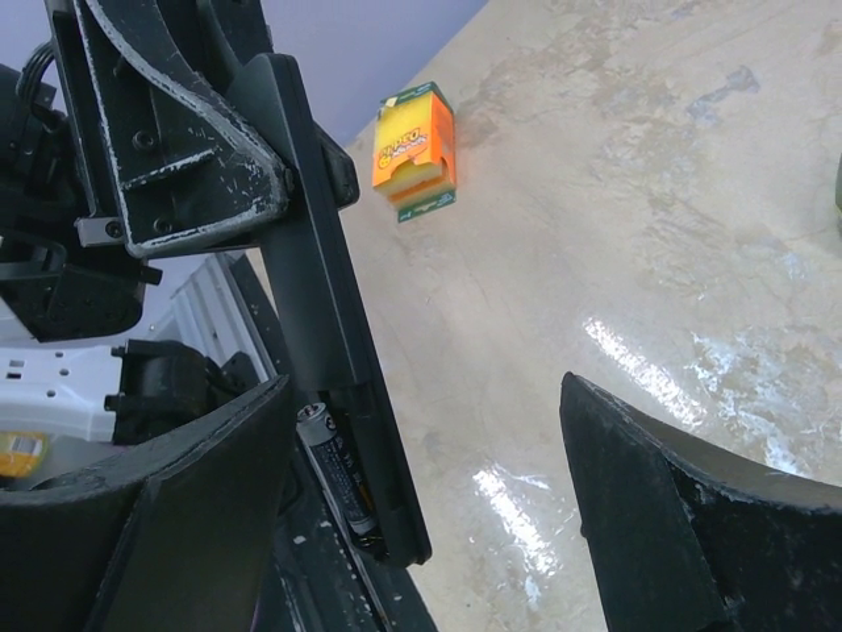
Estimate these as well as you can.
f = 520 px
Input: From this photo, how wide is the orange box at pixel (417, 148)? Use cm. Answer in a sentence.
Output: The real width of the orange box at pixel (417, 148) is roughly 8.5 cm.
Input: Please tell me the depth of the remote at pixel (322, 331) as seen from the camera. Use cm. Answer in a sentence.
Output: Measured from the camera, the remote at pixel (322, 331) is 14.6 cm away.
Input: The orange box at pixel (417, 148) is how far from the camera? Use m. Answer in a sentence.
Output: The range from the camera to the orange box at pixel (417, 148) is 0.508 m.
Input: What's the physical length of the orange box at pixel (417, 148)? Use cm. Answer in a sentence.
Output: The span of the orange box at pixel (417, 148) along its longest direction is 13.7 cm.
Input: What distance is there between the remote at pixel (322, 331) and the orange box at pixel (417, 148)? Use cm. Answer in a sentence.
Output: A straight line from the remote at pixel (322, 331) to the orange box at pixel (417, 148) would be 40.2 cm long.
